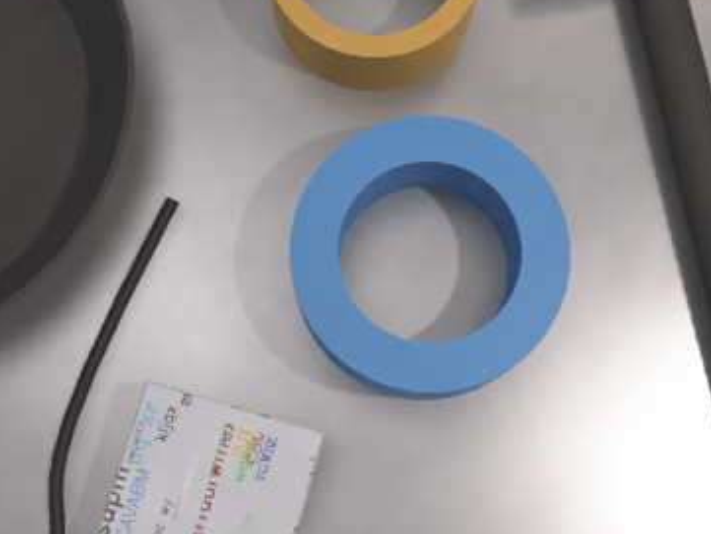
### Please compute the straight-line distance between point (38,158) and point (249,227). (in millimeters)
Around 102 millimetres

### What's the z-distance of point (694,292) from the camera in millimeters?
Around 564 millimetres

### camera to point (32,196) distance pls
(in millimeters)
Around 565 millimetres

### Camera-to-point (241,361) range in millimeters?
Around 557 millimetres

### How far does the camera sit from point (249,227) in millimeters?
Around 567 millimetres

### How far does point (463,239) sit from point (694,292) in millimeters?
Around 105 millimetres

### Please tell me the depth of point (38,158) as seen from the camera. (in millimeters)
Around 568 millimetres

